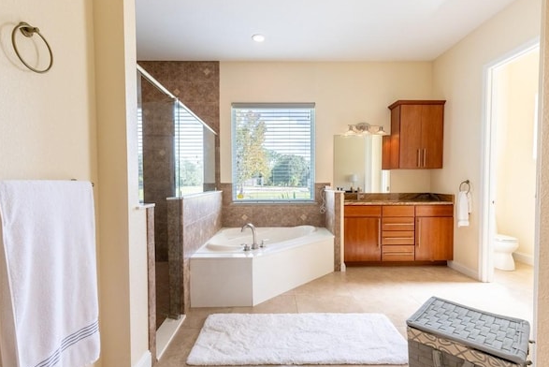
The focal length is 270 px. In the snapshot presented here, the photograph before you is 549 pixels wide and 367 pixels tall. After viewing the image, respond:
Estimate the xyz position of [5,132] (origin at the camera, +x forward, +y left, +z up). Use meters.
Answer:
(0.96, 0.95, 0.18)

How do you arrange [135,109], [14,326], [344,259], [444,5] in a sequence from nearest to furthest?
[14,326], [135,109], [444,5], [344,259]

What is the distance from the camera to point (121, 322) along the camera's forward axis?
1.46 metres

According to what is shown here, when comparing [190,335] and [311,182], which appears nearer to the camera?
[190,335]

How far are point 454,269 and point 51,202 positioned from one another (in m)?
4.27

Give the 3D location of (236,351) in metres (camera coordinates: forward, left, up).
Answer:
(1.82, 0.26, -1.14)

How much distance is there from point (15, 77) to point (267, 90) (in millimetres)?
3317

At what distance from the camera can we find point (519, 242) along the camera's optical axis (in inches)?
152

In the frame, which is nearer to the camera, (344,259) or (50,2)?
(50,2)

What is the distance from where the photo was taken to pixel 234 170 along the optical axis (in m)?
4.07

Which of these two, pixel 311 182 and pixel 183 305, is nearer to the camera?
pixel 183 305

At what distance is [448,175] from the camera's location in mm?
3737

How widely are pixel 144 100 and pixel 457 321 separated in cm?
278

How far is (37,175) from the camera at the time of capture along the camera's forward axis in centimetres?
108

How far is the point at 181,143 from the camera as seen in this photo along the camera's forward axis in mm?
2587

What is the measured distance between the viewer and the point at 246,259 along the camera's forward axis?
8.38 ft

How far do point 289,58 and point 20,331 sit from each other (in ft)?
12.9

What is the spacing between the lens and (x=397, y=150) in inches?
155

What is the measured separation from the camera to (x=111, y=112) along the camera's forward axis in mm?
1448

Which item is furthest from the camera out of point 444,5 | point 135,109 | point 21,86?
point 444,5

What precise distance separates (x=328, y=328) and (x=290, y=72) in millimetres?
3382

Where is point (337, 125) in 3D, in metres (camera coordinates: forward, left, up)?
(4.12, -0.94, 0.86)

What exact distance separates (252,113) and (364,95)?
1.68m
